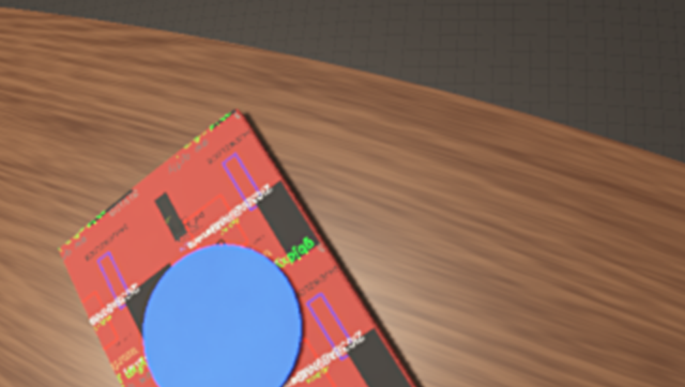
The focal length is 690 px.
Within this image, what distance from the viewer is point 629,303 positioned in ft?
1.006

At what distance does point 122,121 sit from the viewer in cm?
41.5

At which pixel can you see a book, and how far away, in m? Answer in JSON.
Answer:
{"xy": [334, 367], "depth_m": 0.327}

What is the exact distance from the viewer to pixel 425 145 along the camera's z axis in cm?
35.7

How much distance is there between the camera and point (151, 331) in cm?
35.5

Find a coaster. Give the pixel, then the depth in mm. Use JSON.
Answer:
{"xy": [222, 331], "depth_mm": 344}

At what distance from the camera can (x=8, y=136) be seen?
1.450 ft

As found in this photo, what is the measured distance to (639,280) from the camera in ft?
1.012

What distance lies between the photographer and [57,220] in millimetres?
409

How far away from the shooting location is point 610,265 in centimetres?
31.4
